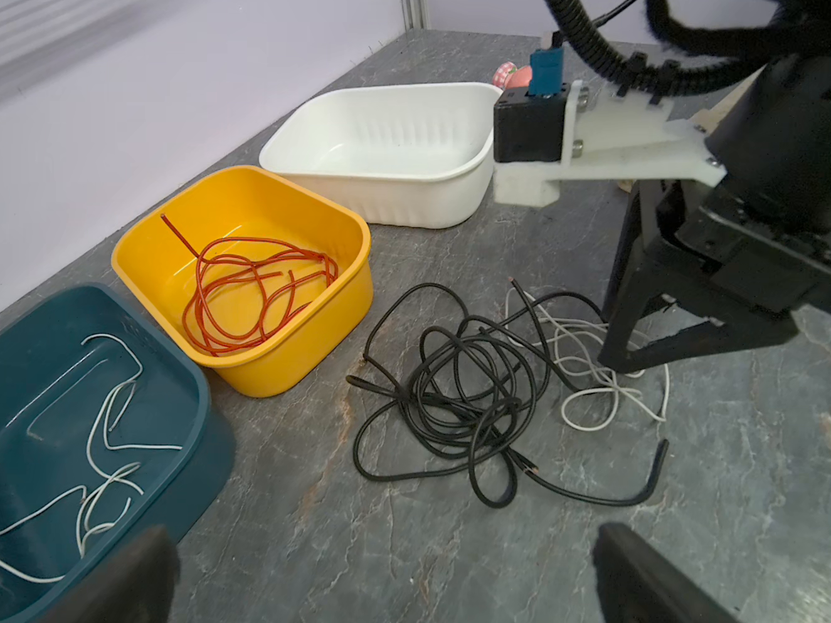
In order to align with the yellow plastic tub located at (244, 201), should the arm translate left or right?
left

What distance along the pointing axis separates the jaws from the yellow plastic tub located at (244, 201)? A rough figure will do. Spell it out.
forty-one centimetres

